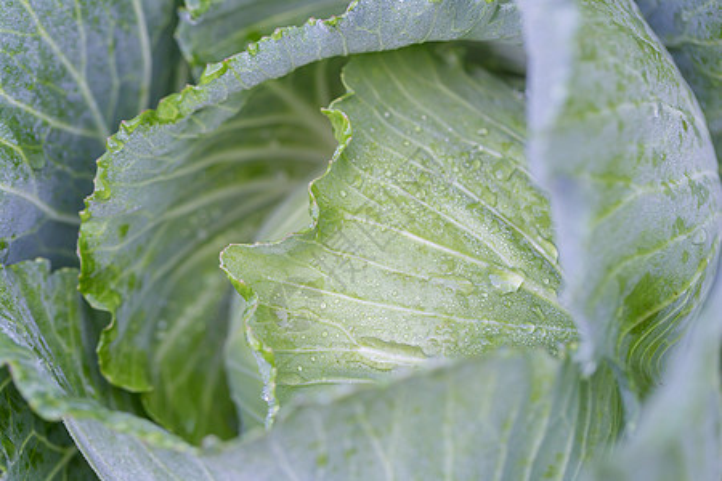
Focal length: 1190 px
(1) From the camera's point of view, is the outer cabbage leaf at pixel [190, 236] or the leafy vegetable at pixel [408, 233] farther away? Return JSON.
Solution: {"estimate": "outer cabbage leaf"}
